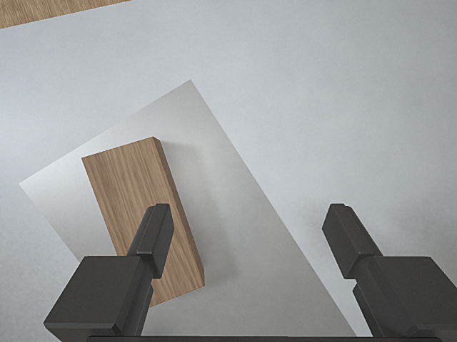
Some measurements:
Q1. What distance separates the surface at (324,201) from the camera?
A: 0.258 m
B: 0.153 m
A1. A

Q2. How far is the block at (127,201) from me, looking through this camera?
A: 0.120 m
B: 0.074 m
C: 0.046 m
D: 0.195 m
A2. D

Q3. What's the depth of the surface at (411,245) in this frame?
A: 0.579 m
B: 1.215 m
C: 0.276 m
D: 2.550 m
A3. C

